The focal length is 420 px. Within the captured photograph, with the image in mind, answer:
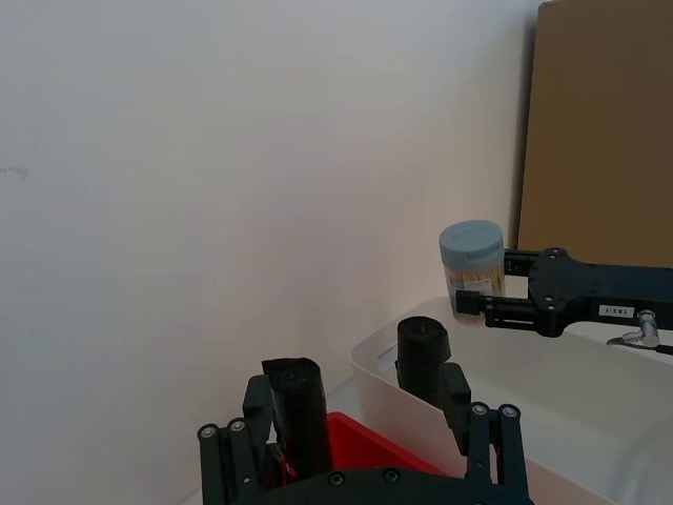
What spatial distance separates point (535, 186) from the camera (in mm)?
842

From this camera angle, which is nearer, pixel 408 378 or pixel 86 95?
pixel 86 95

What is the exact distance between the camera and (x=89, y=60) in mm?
296

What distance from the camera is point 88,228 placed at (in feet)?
1.035

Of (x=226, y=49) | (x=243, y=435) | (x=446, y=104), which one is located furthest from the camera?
(x=446, y=104)

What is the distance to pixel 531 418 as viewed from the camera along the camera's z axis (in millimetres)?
506

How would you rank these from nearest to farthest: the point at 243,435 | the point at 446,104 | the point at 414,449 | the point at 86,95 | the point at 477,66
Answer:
the point at 243,435 < the point at 86,95 < the point at 414,449 < the point at 446,104 < the point at 477,66

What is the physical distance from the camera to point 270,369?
36.8 centimetres

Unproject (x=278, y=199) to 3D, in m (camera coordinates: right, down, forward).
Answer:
(-0.064, -0.050, 0.440)

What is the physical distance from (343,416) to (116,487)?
0.712 feet

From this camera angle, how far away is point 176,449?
40.7 centimetres

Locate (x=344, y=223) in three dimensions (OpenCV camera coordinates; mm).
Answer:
(8, -29, 522)

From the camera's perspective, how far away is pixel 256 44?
0.387 metres

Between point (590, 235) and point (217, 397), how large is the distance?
73.7 centimetres

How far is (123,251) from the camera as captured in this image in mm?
337

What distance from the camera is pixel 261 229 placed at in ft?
1.420

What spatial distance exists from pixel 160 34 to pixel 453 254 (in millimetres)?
289

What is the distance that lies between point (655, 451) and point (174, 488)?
19.92 inches

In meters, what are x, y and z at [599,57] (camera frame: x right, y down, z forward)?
(0.454, -0.328, 0.711)

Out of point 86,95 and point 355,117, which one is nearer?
point 86,95

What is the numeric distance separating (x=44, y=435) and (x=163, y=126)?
10.25 inches

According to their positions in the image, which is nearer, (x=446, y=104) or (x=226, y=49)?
(x=226, y=49)
